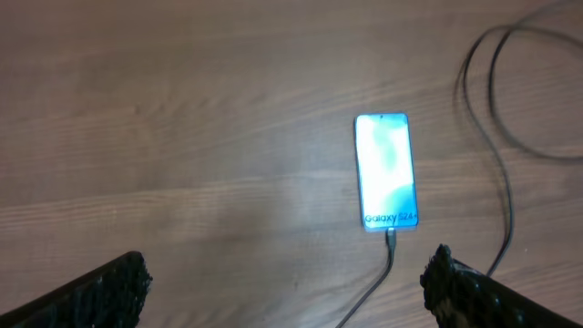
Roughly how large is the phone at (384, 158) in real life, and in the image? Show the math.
Real span ≈ 15.7 cm
Endpoints: (381, 114), (390, 228)
Apparent span = √((390 − 381)² + (228 − 114)²) = 114 px
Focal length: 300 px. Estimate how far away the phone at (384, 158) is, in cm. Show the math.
Distance = focal length × real span / apparent span = 300 × 15.7 / 114 = 41.3 cm
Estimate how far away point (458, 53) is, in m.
0.443
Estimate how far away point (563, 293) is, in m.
0.399
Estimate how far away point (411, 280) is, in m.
0.394
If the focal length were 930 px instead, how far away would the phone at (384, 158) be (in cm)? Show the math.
Distance = focal length × real span / apparent span = 930 × 15.7 / 114 = 128.1 cm
